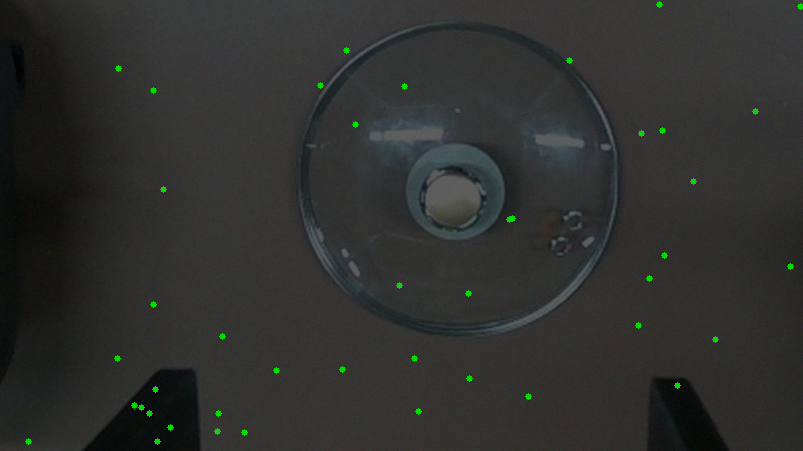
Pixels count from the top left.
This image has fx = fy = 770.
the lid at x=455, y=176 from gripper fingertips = 35.9 cm.
